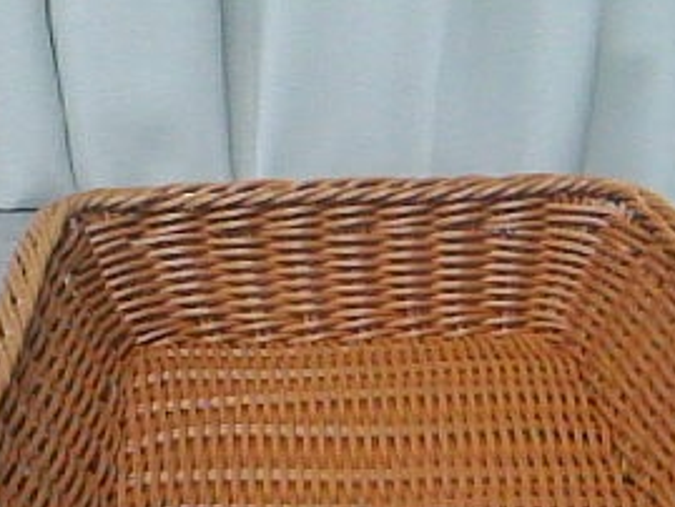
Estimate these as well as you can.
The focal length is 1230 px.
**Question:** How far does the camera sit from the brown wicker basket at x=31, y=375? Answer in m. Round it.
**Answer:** 0.38

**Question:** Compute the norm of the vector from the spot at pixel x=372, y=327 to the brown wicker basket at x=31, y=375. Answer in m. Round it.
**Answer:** 0.16

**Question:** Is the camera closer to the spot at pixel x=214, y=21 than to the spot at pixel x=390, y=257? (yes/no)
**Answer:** No.

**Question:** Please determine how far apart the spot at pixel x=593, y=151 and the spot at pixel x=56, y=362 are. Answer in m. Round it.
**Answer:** 0.36

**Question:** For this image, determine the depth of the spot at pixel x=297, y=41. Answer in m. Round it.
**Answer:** 0.62

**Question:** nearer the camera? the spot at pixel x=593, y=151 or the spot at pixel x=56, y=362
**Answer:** spot at pixel x=56, y=362

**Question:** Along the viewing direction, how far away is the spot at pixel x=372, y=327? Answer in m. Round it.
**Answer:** 0.50

